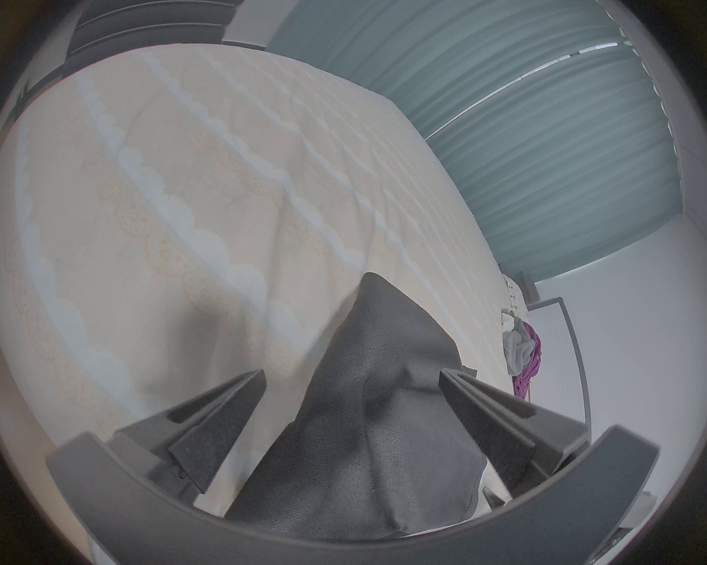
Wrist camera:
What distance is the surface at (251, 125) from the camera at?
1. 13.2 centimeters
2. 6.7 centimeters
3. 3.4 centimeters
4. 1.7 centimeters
1

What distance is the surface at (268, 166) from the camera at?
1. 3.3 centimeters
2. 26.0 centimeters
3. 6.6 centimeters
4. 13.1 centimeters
4

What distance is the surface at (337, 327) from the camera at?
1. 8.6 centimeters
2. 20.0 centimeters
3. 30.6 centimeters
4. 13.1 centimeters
4

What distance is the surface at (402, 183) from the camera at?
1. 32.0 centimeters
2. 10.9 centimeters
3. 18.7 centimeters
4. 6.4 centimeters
1

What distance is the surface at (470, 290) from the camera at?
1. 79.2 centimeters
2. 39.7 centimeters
2

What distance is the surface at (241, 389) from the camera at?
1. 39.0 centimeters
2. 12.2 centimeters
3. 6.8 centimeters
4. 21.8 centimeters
3

